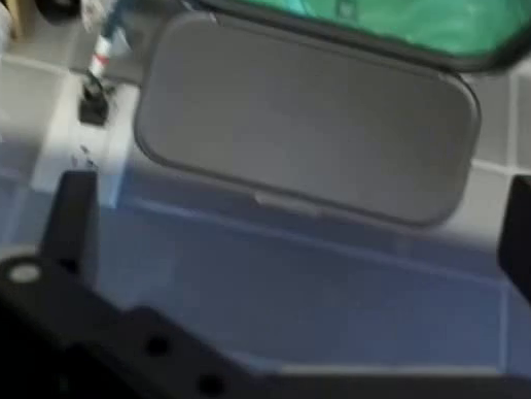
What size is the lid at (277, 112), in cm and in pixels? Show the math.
Actual size ≈ 22.9 cm
Edges: (146, 79), (469, 161)
Size in the image = √((469 − 146)² + (161 − 79)²) = 333 px
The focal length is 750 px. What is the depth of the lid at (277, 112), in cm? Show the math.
Depth = focal length × actual size / size in the image = 750 × 22.9 / 333 = 51.6 cm
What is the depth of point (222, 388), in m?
0.085
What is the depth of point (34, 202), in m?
0.604
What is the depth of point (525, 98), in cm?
66.9
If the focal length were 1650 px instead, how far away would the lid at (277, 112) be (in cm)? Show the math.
Depth = focal length × actual size / size in the image = 1650 × 22.9 / 333 = 113.5 cm
